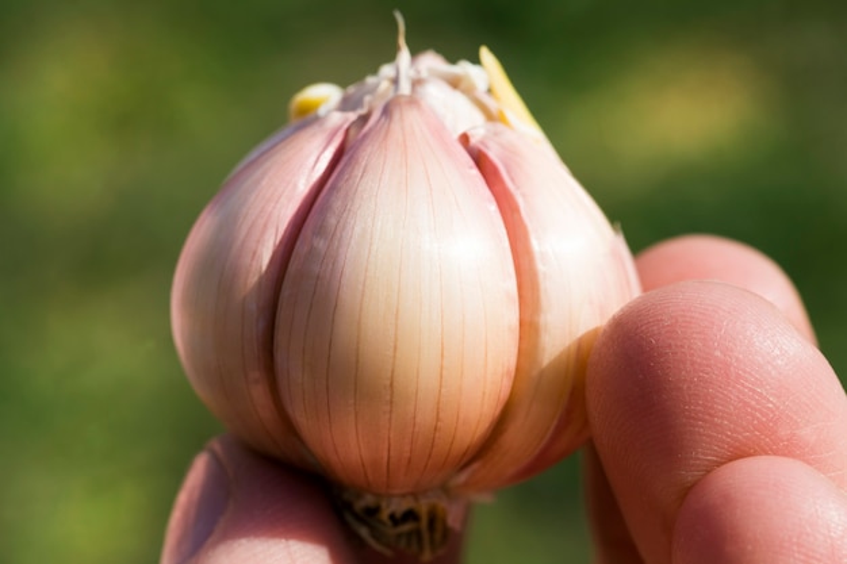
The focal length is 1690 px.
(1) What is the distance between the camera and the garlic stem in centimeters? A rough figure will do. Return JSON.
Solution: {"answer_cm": 15}
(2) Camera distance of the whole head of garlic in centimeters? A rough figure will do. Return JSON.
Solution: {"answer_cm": 13}
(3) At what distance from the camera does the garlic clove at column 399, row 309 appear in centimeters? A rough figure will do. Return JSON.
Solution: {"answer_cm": 13}
